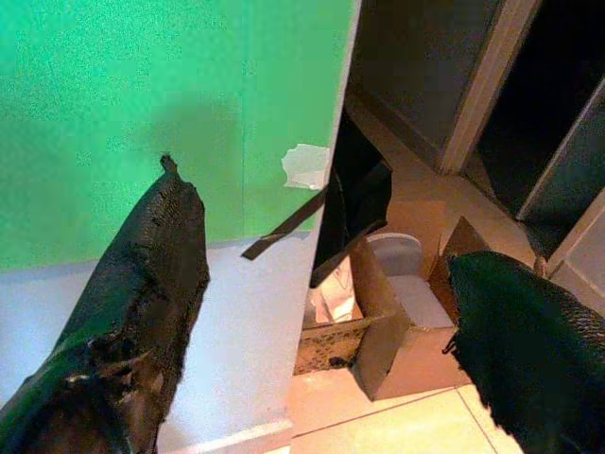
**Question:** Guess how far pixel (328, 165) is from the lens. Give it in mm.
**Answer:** Approx. 346 millimetres.

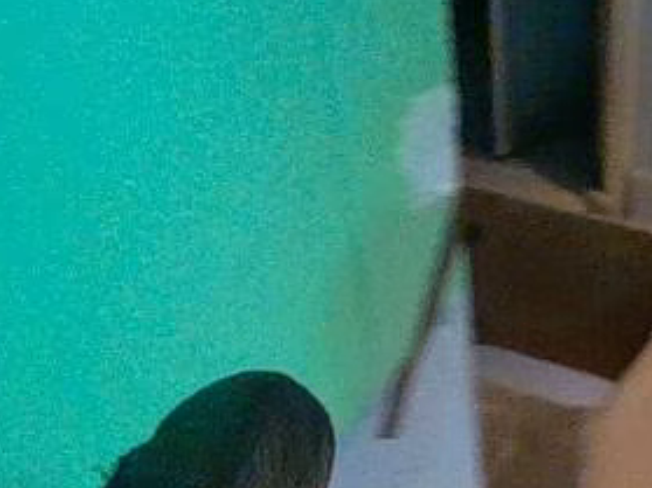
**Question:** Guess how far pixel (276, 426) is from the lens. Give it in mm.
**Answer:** Approx. 90 millimetres.

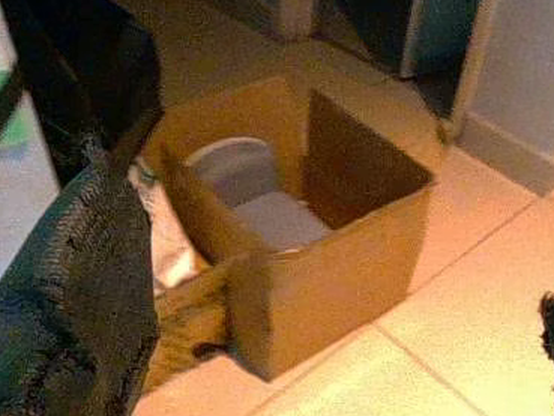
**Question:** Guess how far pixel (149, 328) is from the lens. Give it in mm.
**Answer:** Approx. 91 millimetres.

